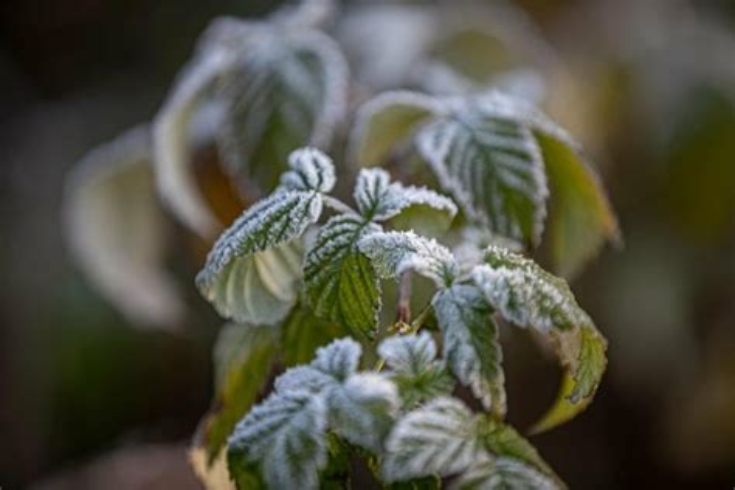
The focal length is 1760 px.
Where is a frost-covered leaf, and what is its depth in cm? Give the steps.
Location: (121, 230)
Endpoints: (101, 146), (144, 324)
Size in the image = sqrt((144 - 101)^2 + (324 - 146)^2) = 183 px
Actual size ≈ 7.0 cm
Depth = focal length * actual size / size in the image = 1760 * 7.0 / 183 = 67.3 cm
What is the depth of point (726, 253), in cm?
83.3
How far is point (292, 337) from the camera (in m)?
0.465
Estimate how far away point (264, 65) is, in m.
0.554
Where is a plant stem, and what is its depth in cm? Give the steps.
Location: (405, 298)
Endpoints: (403, 321), (407, 270)
Size in the image = sqrt((407 - 403)^2 + (321 - 270)^2) = 51 px
Actual size ≈ 1.3 cm
Depth = focal length * actual size / size in the image = 1760 * 1.3 / 51 = 44.9 cm
